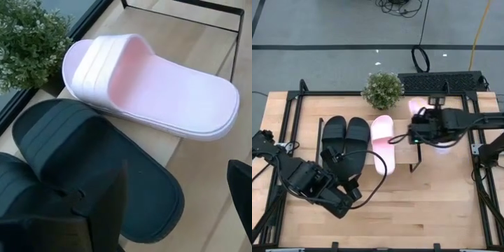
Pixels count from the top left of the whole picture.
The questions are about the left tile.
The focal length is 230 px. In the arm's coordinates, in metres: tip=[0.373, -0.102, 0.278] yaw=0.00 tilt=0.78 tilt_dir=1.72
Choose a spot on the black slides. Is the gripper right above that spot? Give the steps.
Black slides: pixel (93, 164)
Spot straight below the gripper: (189, 210)
Offset right in the image ≈ -0.082 m
Offset up in the image ≈ 0.027 m
Image right, in the arm's axes = (cos(yaw), sin(yaw)) = (cos(0.00), sin(0.00)) = (1.000, 0.000)
Image up, in the arm's axes = (-sin(yaw), cos(yaw)) = (0.000, 1.000)
Move = offset right × image right + offset up × image up = -0.082 × (1.000, 0.000) + 0.027 × (0.000, 1.000) = (-0.082, 0.027) m
New position = tip + move = (0.373, -0.102) + (-0.082, 0.027) = (0.291, -0.075) m
Distance to move = √((-0.082)² + 0.027²) = 0.086 m
Lined up (within 0.02 m)? 0.086 ≥ 0.02, so no
